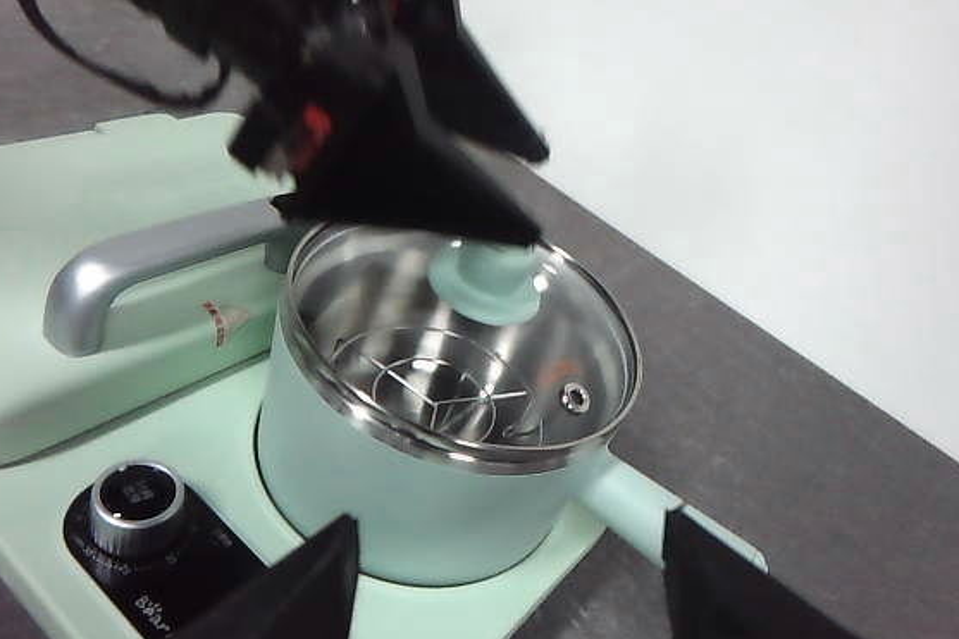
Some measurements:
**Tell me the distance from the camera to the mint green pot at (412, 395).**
around 38.0 cm

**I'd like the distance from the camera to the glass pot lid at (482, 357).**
around 38.9 cm

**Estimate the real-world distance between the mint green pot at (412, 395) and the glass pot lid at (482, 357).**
around 4.0 cm

